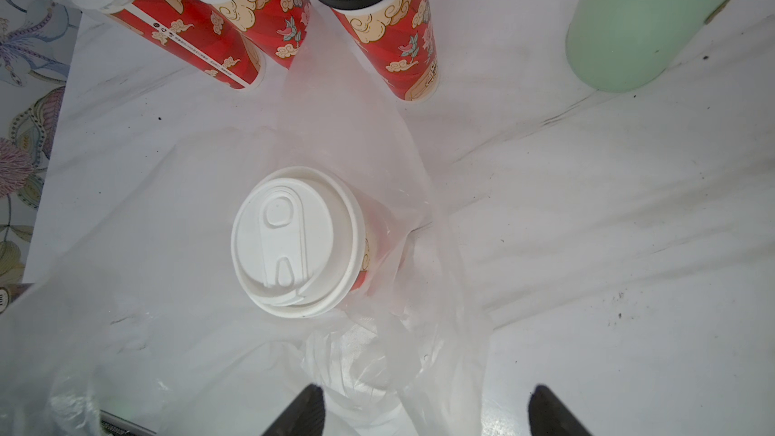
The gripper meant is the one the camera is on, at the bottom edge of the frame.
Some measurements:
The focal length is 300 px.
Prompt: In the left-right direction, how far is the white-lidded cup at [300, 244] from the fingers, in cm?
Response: It comes to 7.4 cm left.

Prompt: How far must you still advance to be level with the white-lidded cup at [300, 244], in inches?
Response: Approximately 3.6 in.

